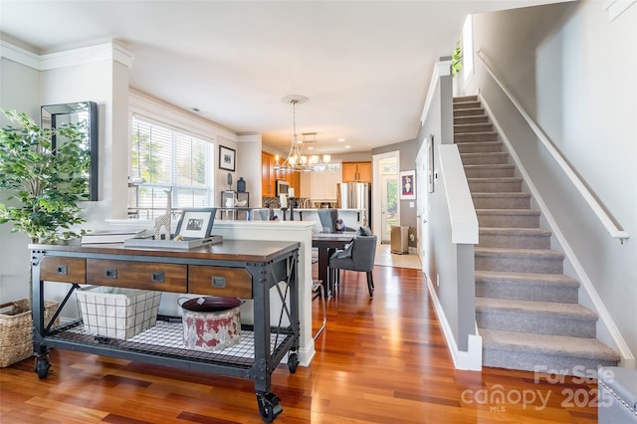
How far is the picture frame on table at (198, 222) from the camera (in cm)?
199.1
